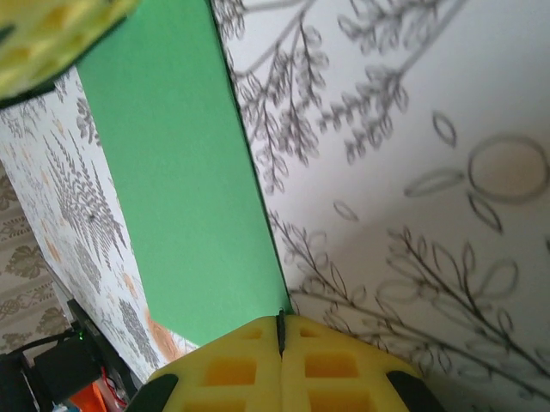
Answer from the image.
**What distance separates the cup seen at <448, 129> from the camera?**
Not in frame.

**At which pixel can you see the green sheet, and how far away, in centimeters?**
<181, 190>, 11.0 cm

